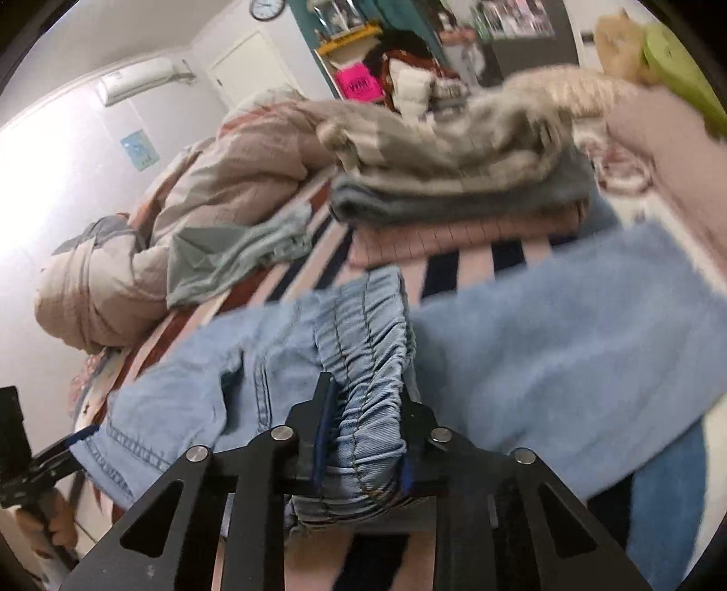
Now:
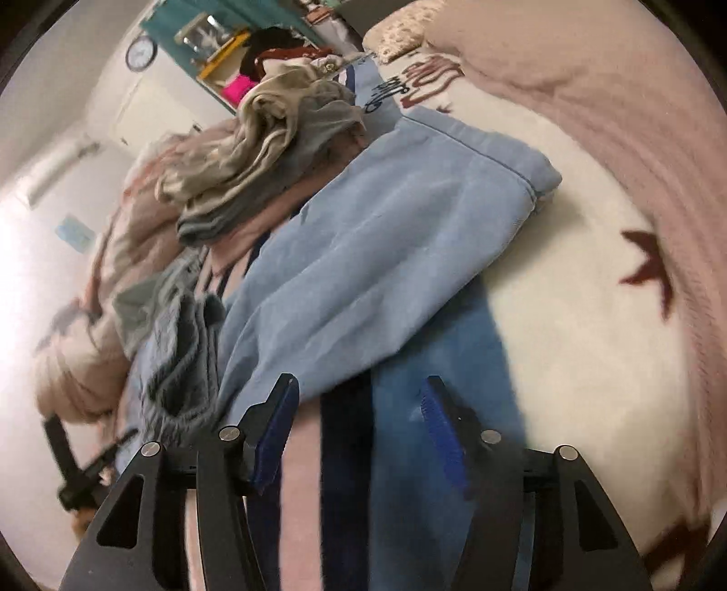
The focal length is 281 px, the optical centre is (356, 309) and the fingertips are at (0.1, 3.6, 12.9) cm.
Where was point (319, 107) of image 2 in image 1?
[573, 156]
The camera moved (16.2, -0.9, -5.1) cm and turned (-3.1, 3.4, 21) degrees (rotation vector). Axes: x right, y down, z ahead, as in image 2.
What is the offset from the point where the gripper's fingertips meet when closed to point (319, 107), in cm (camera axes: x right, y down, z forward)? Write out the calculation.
Same point in image 1: (573, 156)
Lens distortion: too large to triangulate
Estimated depth ≈ 21.8 cm
Right of the camera ≈ -3.6 cm
Down from the camera ≈ -19.5 cm
Offset = (right, down, depth) − fingertips = (-3.6, -19.5, 21.8) − (0.1, 3.6, 12.9) = (-3.7, -23.1, 8.9) cm
Between the fingers? no
